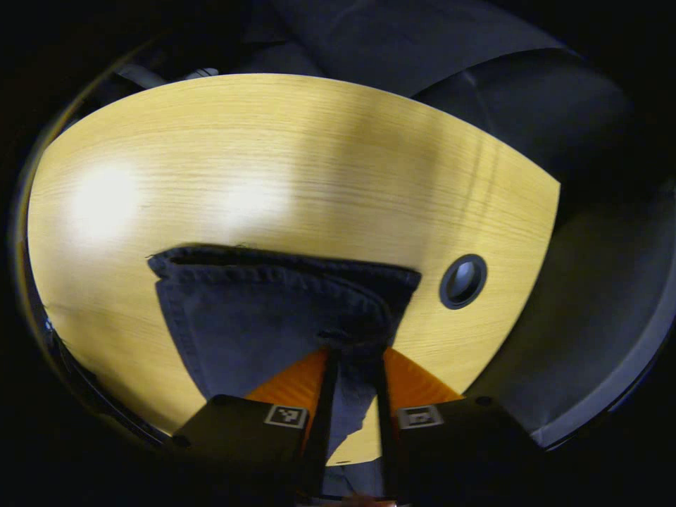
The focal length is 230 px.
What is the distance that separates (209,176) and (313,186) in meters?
0.074

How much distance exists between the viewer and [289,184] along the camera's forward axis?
0.140 m

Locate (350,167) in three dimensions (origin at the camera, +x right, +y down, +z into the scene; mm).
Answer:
(7, -66, 142)

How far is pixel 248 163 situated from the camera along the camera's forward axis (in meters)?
0.130

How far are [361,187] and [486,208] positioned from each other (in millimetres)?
119

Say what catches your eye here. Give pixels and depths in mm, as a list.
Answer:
- light wooden table (265, 155): 130 mm

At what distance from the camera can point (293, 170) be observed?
137mm

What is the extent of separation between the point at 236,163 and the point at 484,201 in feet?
0.666

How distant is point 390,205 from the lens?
156mm

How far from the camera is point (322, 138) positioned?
13.2 centimetres

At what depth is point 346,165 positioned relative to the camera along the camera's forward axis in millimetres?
141

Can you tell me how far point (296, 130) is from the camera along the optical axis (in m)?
0.127

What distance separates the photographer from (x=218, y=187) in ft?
0.428

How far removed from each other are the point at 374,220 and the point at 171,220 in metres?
0.152

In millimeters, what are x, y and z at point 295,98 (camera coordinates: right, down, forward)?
(-33, -119, 116)
